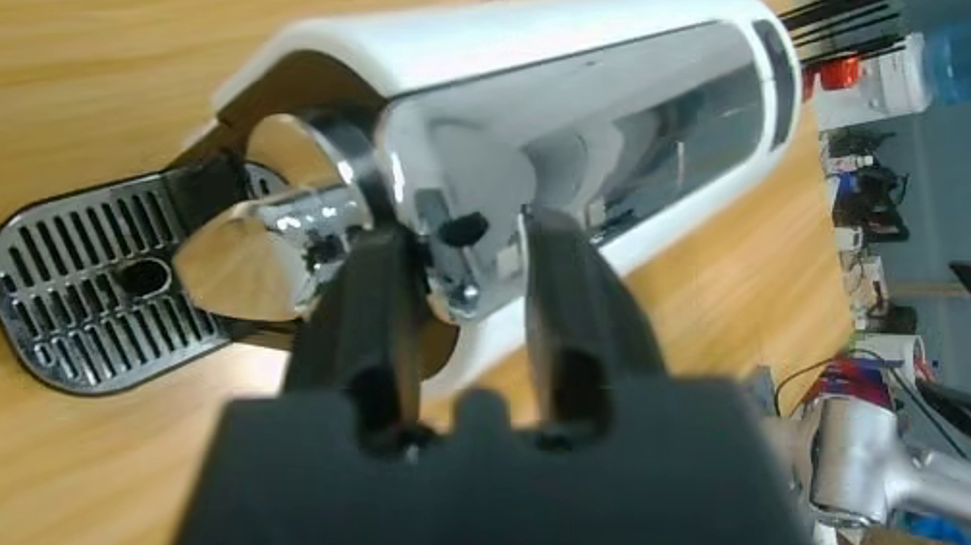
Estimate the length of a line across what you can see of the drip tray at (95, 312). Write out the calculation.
Actual size ≈ 8.3 cm
Edges: (68, 195), (136, 384)
Apparent size = √((136 − 68)² + (384 − 195)²) = 201 px
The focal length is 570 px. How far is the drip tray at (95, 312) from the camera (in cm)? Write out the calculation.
Distance = focal length × actual size / apparent size = 570 × 8.3 / 201 = 23.5 cm
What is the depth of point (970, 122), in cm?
204.2
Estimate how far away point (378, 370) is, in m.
0.075
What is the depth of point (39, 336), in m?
0.225
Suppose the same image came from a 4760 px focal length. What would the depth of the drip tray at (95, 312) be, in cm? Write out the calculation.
Distance = focal length × actual size / apparent size = 4760 × 8.3 / 201 = 196.6 cm
